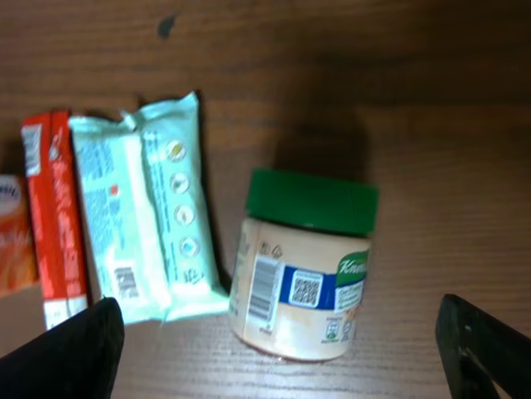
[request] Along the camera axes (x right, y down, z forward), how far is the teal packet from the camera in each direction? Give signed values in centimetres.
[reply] -7.9, -2.1, 20.9
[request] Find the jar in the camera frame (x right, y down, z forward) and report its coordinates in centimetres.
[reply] 1.5, 1.1, 15.5
